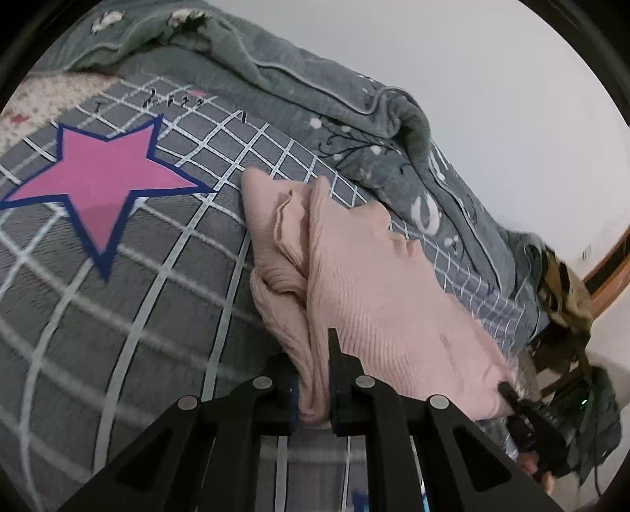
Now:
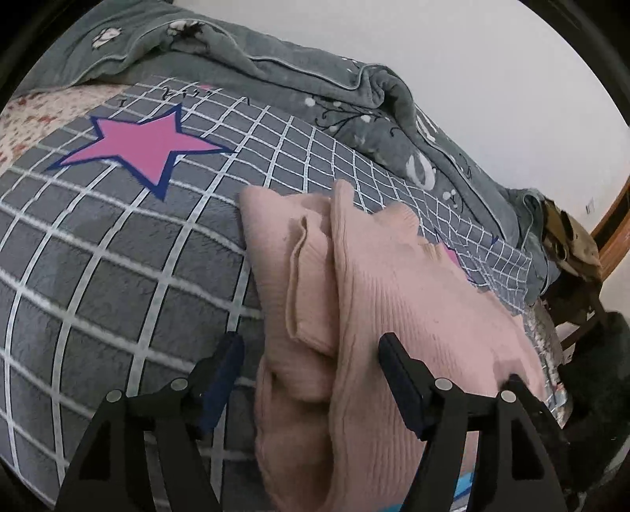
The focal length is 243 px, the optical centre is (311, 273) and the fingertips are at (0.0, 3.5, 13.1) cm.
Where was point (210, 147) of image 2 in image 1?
[183, 184]
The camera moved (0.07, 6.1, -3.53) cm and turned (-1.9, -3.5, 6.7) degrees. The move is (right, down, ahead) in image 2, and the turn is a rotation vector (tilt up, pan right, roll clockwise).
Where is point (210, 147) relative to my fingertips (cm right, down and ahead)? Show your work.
Same point in image 1: (183, 184)
Lens distortion: too large to triangulate
Depth ≈ 20.3 cm
Right of the camera ≈ -10.0 cm
Down from the camera ≈ -12.6 cm
From the fingertips = (right, down, depth) - fingertips = (-10.0, -12.6, 20.3) - (0.0, 3.5, 13.1) = (-10.0, -16.1, 7.2) cm
Between the fingers? no
